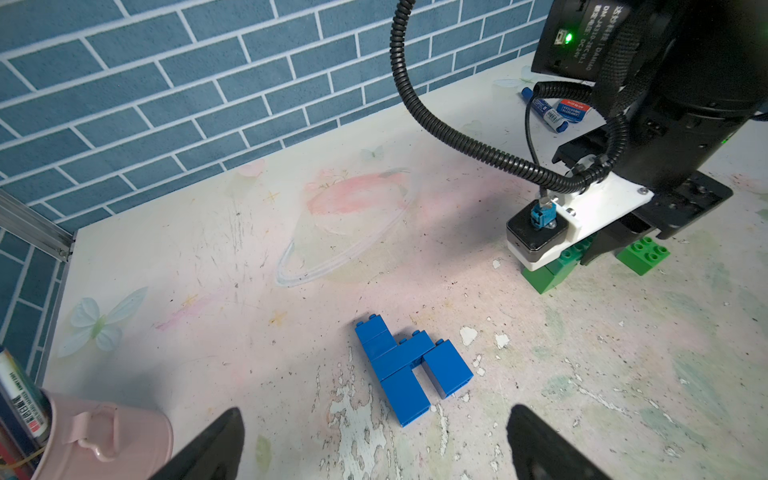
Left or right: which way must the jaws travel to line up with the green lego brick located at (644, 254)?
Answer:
right
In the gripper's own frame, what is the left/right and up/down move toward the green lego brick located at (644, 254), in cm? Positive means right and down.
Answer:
30.8, 4.8
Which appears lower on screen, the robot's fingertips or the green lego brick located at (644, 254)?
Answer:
the robot's fingertips
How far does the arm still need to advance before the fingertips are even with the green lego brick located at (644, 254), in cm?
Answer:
21.4
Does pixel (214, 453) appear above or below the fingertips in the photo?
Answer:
below
